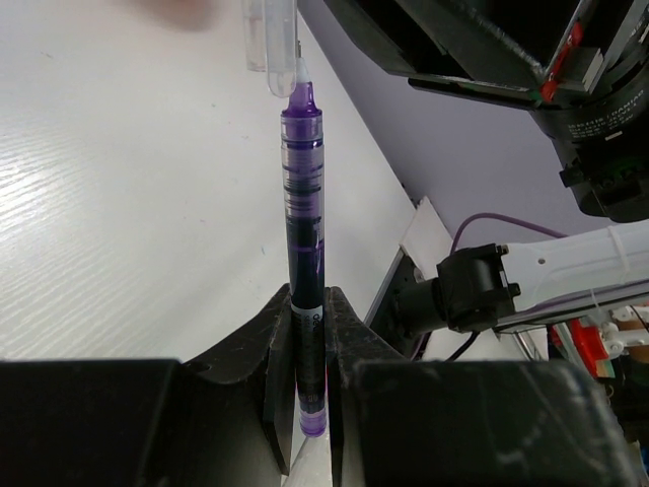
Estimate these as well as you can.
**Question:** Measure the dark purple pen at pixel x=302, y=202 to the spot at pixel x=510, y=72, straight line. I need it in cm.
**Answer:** 6.2 cm.

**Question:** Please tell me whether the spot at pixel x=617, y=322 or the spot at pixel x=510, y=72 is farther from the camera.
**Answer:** The spot at pixel x=617, y=322.

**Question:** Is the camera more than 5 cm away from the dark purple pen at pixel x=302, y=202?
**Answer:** Yep.

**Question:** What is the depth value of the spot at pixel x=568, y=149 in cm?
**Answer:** 21.9 cm.

